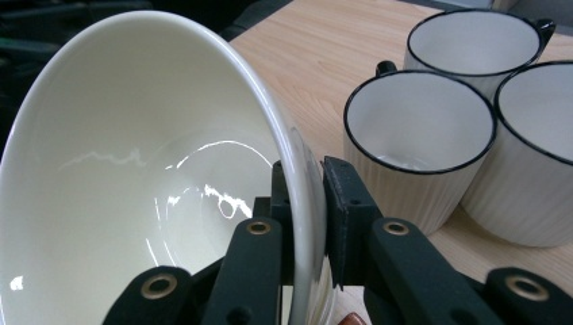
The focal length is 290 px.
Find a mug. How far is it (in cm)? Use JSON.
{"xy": [420, 122], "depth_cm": 21.7}
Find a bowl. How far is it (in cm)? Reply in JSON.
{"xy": [97, 169], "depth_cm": 14.6}
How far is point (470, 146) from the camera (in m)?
0.17
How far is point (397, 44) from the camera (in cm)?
38.2
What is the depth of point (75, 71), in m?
0.12
